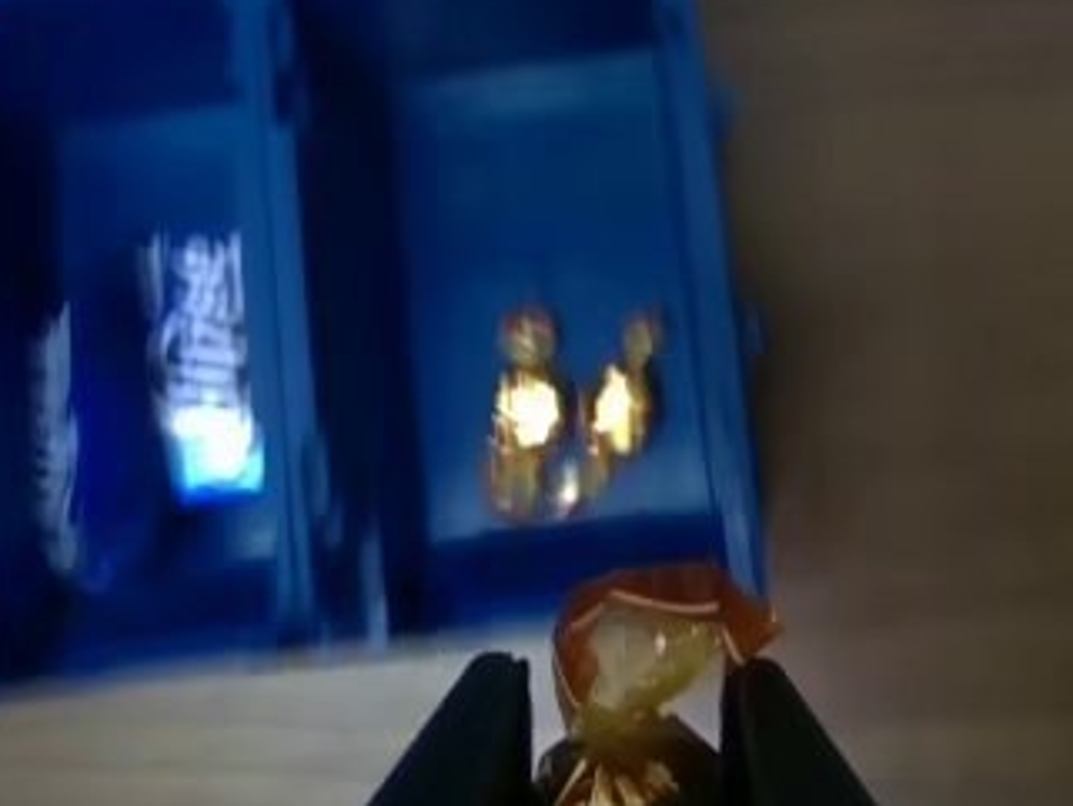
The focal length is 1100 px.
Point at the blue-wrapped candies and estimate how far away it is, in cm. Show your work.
Location: (192, 366)
Edges: (186, 236), (215, 491)
Size in the image = sqrt((215 - 186)**2 + (491 - 236)**2) = 257 px
True size ~ 7.2 cm
Distance = focal length * true size / size in the image = 1100 * 7.2 / 257 = 30.8 cm
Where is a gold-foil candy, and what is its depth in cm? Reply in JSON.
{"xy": [653, 623], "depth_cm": 8.7}
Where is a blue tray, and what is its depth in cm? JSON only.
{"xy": [546, 148], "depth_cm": 31.5}
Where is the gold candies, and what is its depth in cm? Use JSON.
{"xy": [523, 413], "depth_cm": 29.7}
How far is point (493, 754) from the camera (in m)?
0.074
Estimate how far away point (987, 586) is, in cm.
29.8
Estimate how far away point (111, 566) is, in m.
0.291
